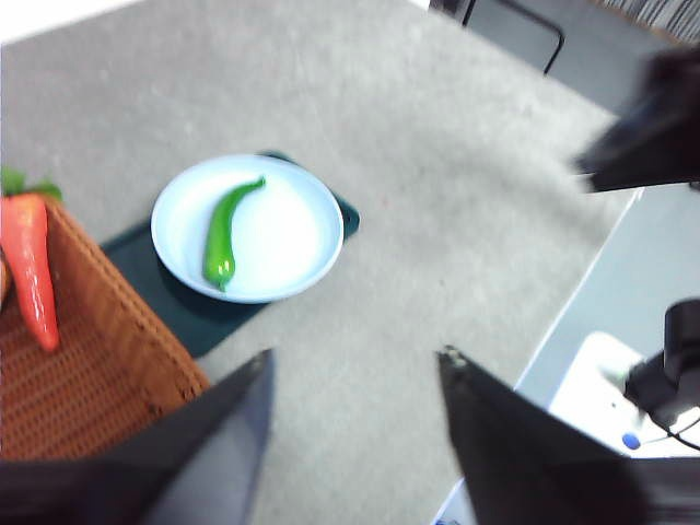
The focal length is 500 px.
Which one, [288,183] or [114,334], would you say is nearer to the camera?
[114,334]

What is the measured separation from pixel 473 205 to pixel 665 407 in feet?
1.036

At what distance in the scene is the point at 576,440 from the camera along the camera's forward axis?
0.274 ft

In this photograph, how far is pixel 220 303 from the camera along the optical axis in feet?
1.638

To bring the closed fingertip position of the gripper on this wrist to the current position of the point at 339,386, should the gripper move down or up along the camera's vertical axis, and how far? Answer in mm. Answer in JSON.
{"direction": "down", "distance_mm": 91}

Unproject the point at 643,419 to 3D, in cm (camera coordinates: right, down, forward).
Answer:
(31.2, 17.1, 54.6)

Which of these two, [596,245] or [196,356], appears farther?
[596,245]

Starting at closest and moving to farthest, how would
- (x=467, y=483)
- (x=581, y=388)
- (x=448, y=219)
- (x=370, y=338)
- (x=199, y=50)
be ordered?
(x=467, y=483)
(x=370, y=338)
(x=581, y=388)
(x=448, y=219)
(x=199, y=50)

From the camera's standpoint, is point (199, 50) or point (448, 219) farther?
point (199, 50)

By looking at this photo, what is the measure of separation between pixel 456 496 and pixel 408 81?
60.3cm

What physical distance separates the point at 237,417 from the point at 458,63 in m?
0.854

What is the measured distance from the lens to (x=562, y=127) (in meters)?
0.795

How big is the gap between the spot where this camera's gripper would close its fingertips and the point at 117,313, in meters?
0.359

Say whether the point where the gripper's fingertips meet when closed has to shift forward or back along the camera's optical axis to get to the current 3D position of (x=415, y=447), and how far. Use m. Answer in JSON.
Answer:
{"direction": "forward", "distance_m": 0.324}

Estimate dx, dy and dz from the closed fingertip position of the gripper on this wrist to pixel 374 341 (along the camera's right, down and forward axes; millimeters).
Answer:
(17, 54, 378)

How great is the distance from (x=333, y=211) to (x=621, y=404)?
390 mm

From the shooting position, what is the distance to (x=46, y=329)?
0.431 m

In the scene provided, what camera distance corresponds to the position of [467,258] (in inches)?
23.65

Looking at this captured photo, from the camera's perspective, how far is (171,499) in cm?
7.4

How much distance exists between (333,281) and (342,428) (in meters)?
0.159

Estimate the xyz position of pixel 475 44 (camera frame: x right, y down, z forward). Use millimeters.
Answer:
(209, -391, 891)

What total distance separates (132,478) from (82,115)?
668mm

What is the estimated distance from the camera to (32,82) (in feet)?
2.075

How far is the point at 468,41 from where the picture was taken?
2.927 ft

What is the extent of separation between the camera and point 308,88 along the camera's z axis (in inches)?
28.76

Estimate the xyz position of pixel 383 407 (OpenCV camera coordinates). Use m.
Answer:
(0.024, 0.137, 0.472)

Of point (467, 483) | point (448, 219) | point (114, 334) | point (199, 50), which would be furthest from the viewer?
point (199, 50)
